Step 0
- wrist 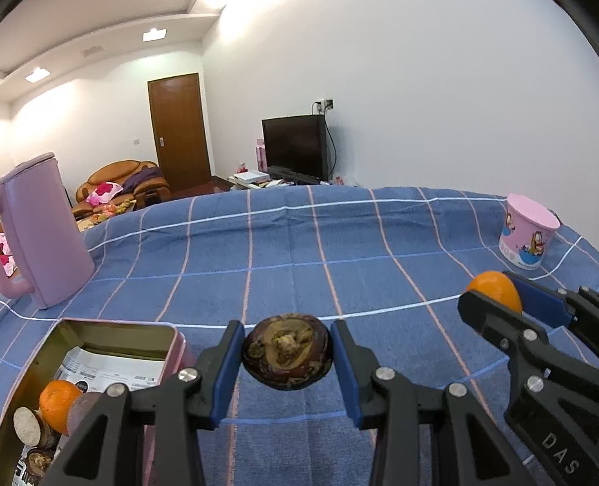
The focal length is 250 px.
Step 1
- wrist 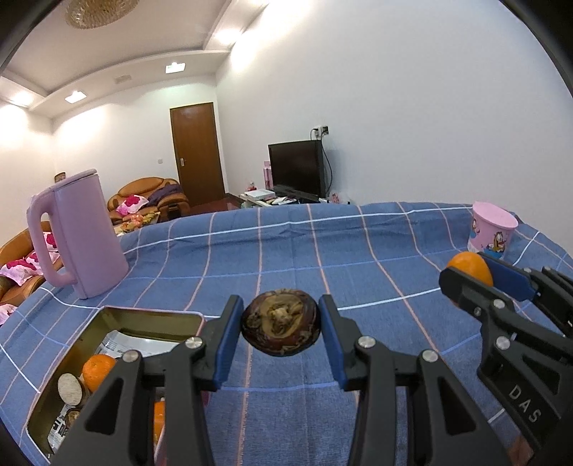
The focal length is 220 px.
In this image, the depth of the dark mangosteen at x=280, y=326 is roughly 9.9 cm.
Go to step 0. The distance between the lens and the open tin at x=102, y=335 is 15.6 cm.
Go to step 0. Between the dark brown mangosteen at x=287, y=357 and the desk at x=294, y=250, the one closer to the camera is the dark brown mangosteen.
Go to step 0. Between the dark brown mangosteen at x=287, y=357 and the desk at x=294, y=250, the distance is 22.2 cm.
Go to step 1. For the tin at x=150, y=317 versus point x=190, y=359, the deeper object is the tin at x=150, y=317.
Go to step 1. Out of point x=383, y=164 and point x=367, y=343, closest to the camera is point x=367, y=343.
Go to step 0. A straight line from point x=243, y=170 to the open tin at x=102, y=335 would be 228.8 cm long.
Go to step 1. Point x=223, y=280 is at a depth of 30.9 cm.
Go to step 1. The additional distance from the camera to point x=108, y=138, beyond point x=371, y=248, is 238.5 cm.
